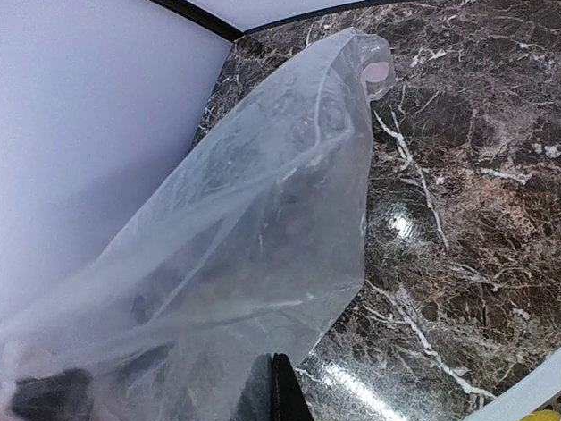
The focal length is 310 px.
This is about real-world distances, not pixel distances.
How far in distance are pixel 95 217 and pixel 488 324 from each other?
28.91 inches

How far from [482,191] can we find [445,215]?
0.04 m

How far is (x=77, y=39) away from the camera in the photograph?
1.576 ft

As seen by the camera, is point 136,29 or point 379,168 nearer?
point 379,168

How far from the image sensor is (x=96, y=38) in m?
0.51

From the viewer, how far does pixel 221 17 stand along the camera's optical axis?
618 millimetres

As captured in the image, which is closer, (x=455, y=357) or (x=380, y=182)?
(x=455, y=357)

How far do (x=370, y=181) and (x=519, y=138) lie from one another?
0.16 meters

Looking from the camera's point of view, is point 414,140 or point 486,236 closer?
point 486,236

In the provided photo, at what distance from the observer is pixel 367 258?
0.29m

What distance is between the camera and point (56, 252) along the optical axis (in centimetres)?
57.6

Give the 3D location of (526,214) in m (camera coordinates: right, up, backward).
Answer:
(0.196, -0.003, -0.189)

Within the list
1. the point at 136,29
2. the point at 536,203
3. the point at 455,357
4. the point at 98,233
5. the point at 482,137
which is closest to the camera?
the point at 536,203

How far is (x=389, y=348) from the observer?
0.25m

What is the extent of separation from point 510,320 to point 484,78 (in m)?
0.22

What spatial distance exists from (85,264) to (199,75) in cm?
53.6

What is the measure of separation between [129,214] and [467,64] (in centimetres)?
70.8

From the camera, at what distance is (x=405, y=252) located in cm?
26.4

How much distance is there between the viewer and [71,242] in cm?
59.6

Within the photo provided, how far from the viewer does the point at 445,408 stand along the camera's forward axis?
0.642 feet

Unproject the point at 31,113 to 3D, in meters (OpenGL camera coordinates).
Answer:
(-0.518, 0.203, -0.469)

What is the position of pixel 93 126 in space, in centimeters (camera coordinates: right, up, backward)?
(-40.6, 18.4, -56.3)

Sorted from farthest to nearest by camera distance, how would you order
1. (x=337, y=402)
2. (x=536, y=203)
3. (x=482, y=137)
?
(x=337, y=402) → (x=482, y=137) → (x=536, y=203)
